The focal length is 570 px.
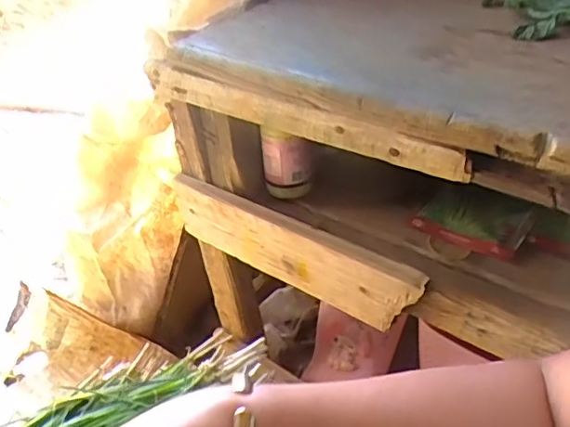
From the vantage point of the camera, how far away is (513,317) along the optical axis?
1.666 ft

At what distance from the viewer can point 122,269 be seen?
94.1cm

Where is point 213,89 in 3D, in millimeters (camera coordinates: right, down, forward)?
(-70, -121, 556)

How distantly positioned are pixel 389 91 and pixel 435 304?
211 mm

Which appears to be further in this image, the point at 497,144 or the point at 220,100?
the point at 220,100

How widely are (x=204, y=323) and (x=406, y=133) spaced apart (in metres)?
0.742

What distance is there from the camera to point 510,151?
39.5 cm

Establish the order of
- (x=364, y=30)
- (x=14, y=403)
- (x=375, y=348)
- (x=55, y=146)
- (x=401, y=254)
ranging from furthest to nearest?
1. (x=55, y=146)
2. (x=14, y=403)
3. (x=375, y=348)
4. (x=401, y=254)
5. (x=364, y=30)

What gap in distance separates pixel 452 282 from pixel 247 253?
25.0cm

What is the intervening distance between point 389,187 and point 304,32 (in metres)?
0.207

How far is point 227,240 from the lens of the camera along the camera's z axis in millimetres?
708

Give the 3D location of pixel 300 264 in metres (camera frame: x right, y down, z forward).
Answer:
(0.017, 0.056, 0.629)

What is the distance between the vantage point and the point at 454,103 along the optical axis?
40.9cm

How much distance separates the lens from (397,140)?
0.451 meters

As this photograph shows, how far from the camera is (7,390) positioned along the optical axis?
102.7 centimetres

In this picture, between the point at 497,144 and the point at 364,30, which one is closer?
the point at 497,144

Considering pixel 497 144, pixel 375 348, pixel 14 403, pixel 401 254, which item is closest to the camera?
pixel 497 144

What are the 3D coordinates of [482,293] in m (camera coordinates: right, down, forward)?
(0.185, 0.076, 0.536)

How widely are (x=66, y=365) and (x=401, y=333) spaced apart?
0.623 metres

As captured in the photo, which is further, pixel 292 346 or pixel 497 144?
pixel 292 346

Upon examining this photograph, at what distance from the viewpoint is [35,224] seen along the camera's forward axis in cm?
126.9

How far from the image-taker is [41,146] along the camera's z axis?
121.4cm

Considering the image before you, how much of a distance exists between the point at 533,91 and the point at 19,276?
3.816 feet
